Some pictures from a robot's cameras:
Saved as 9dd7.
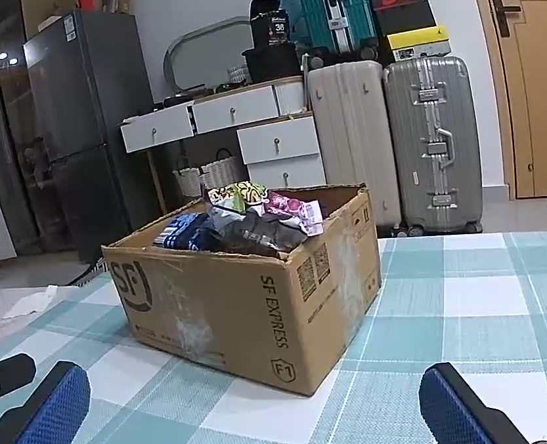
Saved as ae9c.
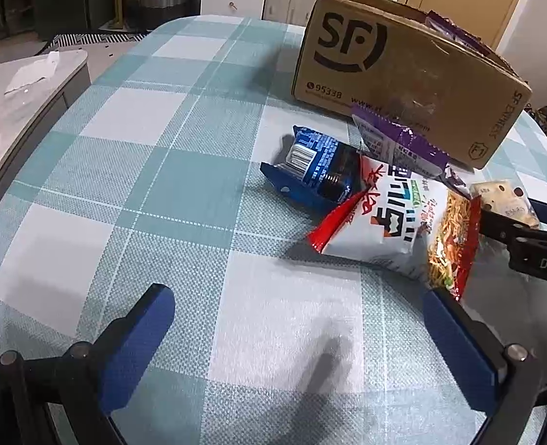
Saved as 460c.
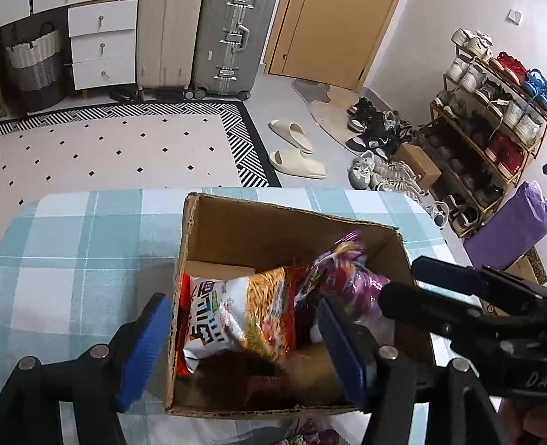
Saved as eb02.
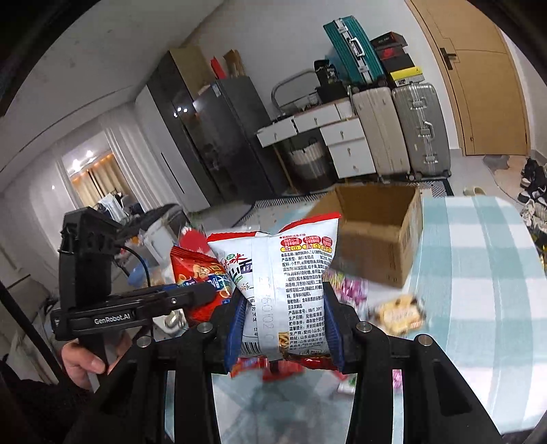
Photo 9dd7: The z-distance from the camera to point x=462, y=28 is 187.9 centimeters.
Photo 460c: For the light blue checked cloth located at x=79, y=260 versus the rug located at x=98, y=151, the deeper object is the rug.
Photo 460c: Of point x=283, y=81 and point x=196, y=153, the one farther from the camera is point x=283, y=81.
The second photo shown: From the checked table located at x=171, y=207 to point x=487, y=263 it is 26.3 centimeters.
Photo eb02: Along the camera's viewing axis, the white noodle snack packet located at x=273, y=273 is 10.9 centimeters out.
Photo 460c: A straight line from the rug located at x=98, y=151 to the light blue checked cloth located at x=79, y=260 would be 109.0 centimeters long.
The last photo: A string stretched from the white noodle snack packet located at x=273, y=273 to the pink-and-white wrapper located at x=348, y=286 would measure 27.6 centimeters.
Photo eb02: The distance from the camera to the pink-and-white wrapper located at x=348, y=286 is 34.8 centimeters.
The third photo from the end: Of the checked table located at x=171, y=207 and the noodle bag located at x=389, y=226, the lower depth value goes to the noodle bag.
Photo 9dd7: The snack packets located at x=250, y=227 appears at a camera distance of 28.8 centimeters.
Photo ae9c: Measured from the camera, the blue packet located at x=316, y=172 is 20.1 centimeters away.
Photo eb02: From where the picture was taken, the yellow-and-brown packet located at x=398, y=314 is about 26.5 centimeters away.
